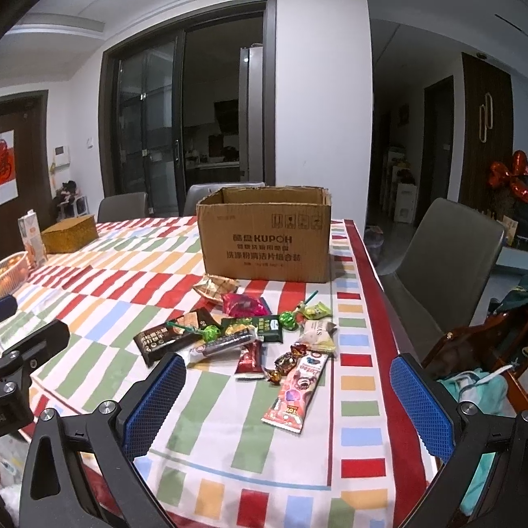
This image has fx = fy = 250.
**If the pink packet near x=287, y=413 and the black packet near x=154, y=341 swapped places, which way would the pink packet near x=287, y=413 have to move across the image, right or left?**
Left

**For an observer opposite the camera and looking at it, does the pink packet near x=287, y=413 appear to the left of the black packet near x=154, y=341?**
Yes

